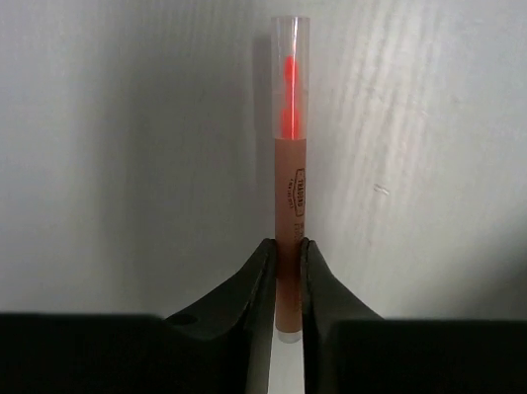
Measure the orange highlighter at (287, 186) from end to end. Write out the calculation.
True size ≈ 12.9 cm
Endpoints: (286, 341), (290, 16)
Size in pixels = √((290 − 286)² + (341 − 16)²) = 325 px
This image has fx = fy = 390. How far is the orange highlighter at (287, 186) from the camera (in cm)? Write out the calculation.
Distance from the camera = focal length × true size ÷ size in pixels = 390 × 12.9 ÷ 325 = 15.5 cm
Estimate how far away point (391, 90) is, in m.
0.16
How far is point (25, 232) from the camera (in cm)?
17.4
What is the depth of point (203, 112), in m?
0.16
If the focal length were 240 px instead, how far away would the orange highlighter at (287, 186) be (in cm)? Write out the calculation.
Distance from the camera = focal length × true size ÷ size in pixels = 240 × 12.9 ÷ 325 = 9.5 cm
